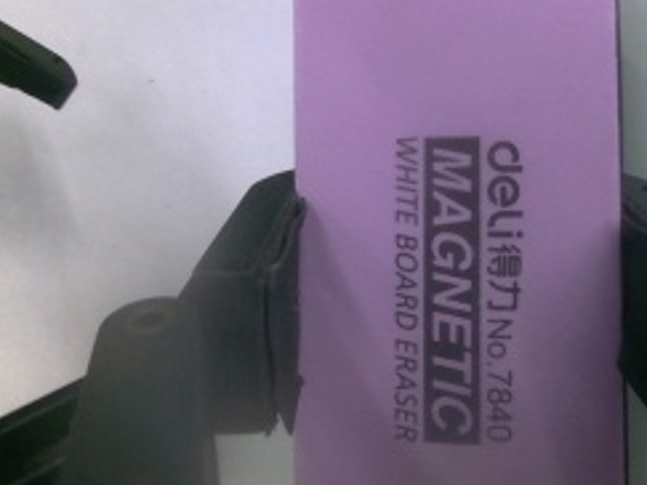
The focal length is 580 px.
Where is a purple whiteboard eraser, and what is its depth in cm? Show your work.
Pixel: (459, 406)
Edge pixels: (307, 211), (619, 211)
Size in pixels = 619 − 307 = 312 px
Physical size ≈ 4.7 cm
Depth = focal length × physical size ÷ size in pixels = 580 × 4.7 ÷ 312 = 8.7 cm
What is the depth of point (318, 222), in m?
0.090
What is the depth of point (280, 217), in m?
0.085
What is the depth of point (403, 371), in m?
0.088
